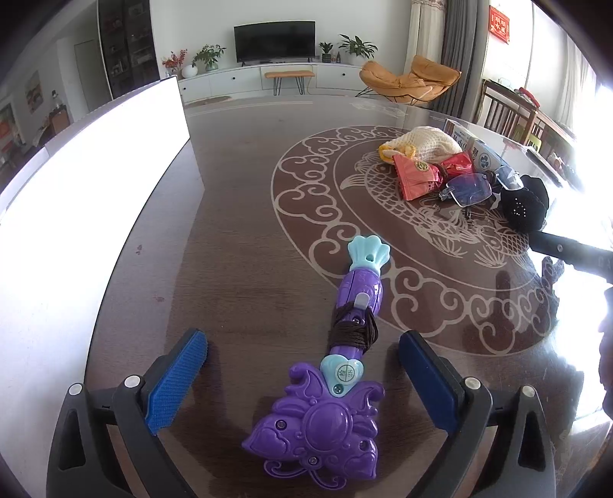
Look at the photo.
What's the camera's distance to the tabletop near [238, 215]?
Looks like 0.162 meters.
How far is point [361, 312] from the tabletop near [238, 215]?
Approximately 0.112 meters.
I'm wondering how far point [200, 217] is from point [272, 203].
Straight line: 0.055 meters.
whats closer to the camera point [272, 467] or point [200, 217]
That would be point [272, 467].
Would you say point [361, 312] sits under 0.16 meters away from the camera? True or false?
true
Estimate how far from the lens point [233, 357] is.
0.104 meters.
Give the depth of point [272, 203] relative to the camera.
Somewhere near 0.169 meters.
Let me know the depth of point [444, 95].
About 1.566 meters from the camera.
